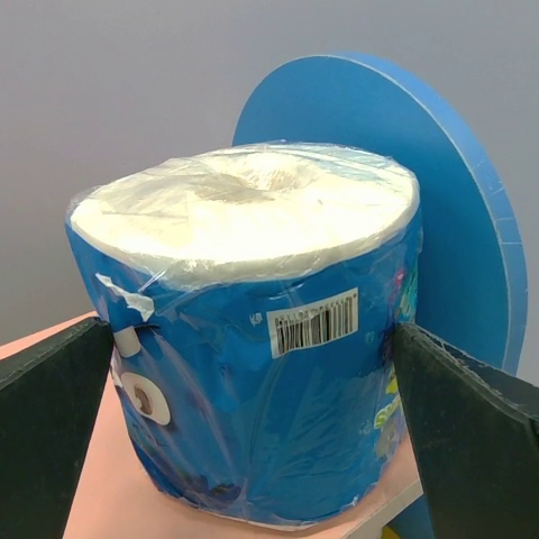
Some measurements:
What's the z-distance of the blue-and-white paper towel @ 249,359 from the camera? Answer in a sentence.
The range from the camera to the blue-and-white paper towel @ 249,359 is 12.3 cm.
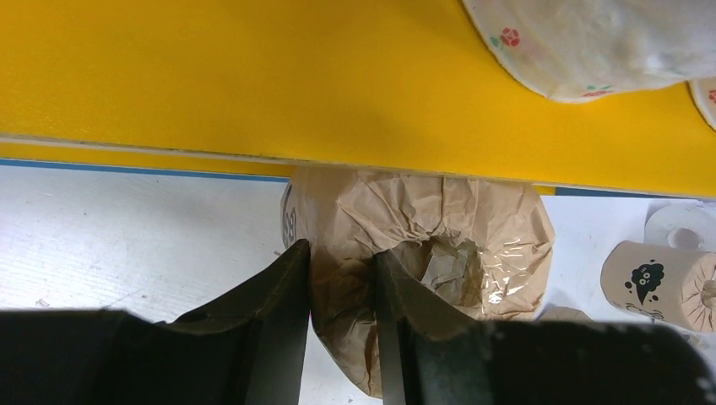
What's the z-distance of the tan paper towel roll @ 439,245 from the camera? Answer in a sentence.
The range from the camera to the tan paper towel roll @ 439,245 is 14.6 cm.
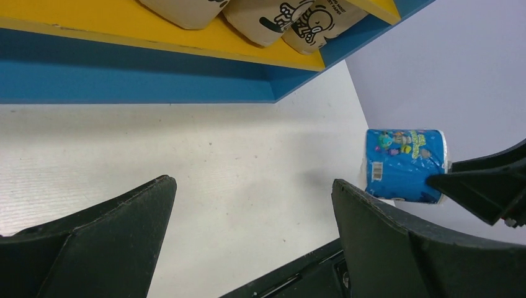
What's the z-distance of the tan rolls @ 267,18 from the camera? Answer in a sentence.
The range from the camera to the tan rolls @ 267,18 is 31.1 cm.
